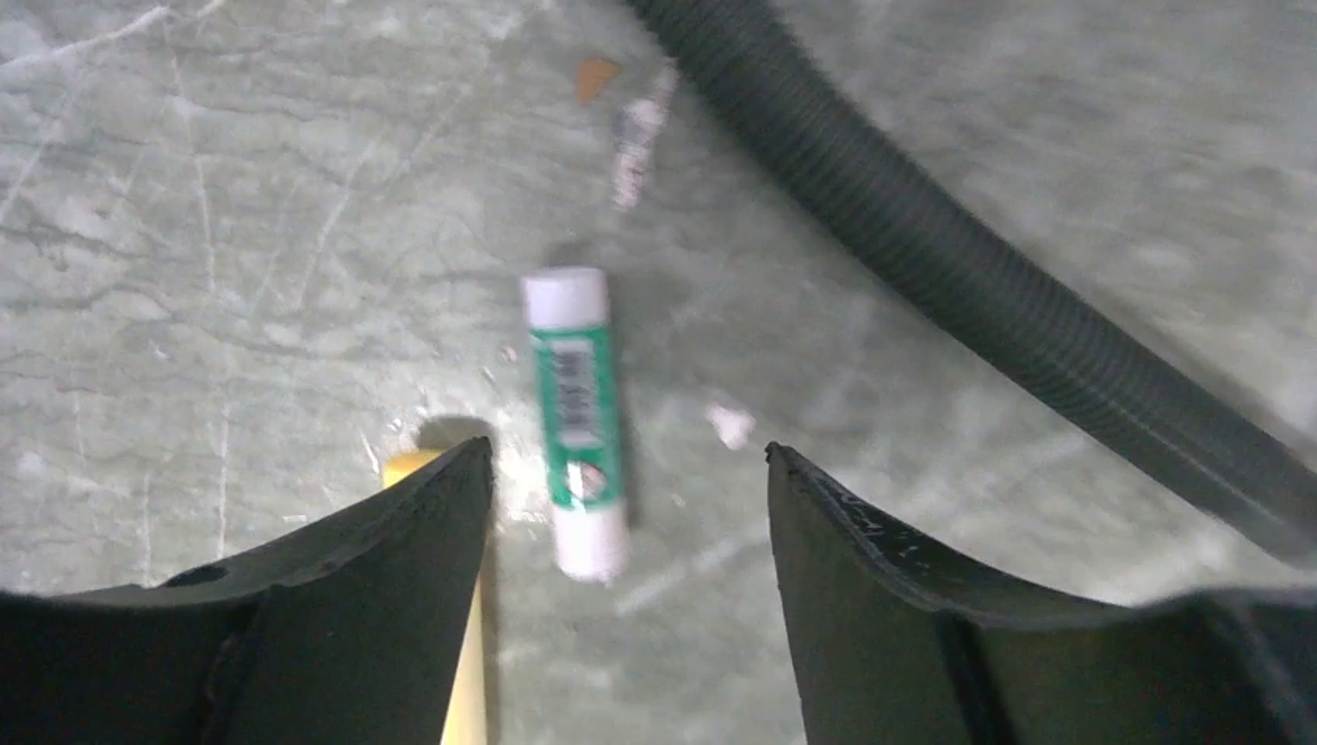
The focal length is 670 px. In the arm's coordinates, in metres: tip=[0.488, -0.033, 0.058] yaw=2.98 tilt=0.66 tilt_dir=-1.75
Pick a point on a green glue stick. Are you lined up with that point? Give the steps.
Green glue stick: at (564, 291)
Where the gripper would land if lowered straight down: (632, 411)
Offset right in the image ≈ -0.016 m
Offset up in the image ≈ 0.035 m
Image right, in the arm's axes = (cos(yaw), sin(yaw)) = (cos(2.98), sin(2.98)) = (-0.987, 0.161)
Image up, in the arm's axes = (-sin(yaw), cos(yaw)) = (-0.161, -0.987)
Move = offset right × image right + offset up × image up = -0.016 × (-0.987, 0.161) + 0.035 × (-0.161, -0.987) = (0.010, -0.037) m
New position = tip + move = (0.488, -0.033) + (0.010, -0.037) = (0.498, -0.070) m
Distance to move = √(0.010² + (-0.037)²) = 0.038 m
Lined up (within 0.02 m)? 0.038 ≥ 0.02, so no
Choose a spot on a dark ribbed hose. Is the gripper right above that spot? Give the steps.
Dark ribbed hose: at (985, 294)
Where the gripper would land if lowered straight down: (632, 411)
Offset right in the image ≈ 0.082 m
Offset up in the image ≈ 0.036 m
Image right, in the arm's axes = (cos(yaw), sin(yaw)) = (cos(2.98), sin(2.98)) = (-0.987, 0.161)
Image up, in the arm's axes = (-sin(yaw), cos(yaw)) = (-0.161, -0.987)
Move = offset right × image right + offset up × image up = 0.082 × (-0.987, 0.161) + 0.036 × (-0.161, -0.987) = (-0.087, -0.022) m
New position = tip + move = (0.488, -0.033) + (-0.087, -0.022) = (0.401, -0.055) m
Distance to move = √((-0.087)² + (-0.022)²) = 0.090 m
Lined up (within 0.02 m)? 0.090 ≥ 0.02, so no
